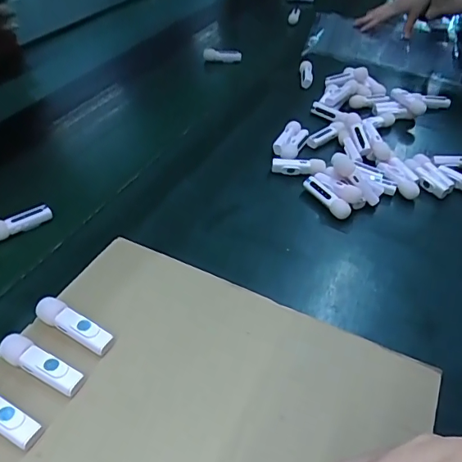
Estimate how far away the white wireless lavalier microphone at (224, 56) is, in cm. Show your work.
Opposite edges: (203, 54), (241, 58)
Actual size parallel to the image plane ≈ 6.7 cm
Size in the image = √((241 - 203)² + (58 - 54)²) = 38 px
Focal length ≈ 460 px
Depth = focal length × actual size / size in the image = 460 × 6.7 / 38 = 81.1 cm
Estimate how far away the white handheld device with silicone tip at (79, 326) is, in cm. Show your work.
Opposite edges: (37, 303), (108, 346)
Actual size parallel to the image plane ≈ 6.2 cm
Size in the image = √((108 - 37)² + (346 - 303)²) = 83 px
Depth = focal length × actual size / size in the image = 460 × 6.2 / 83 = 34.4 cm
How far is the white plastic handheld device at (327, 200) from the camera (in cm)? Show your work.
Opposite edges: (304, 180), (349, 216)
Actual size parallel to the image plane ≈ 6.3 cm
Size in the image = √((349 - 304)² + (216 - 180)²) = 58 px
Depth = focal length × actual size / size in the image = 460 × 6.3 / 58 = 50.0 cm
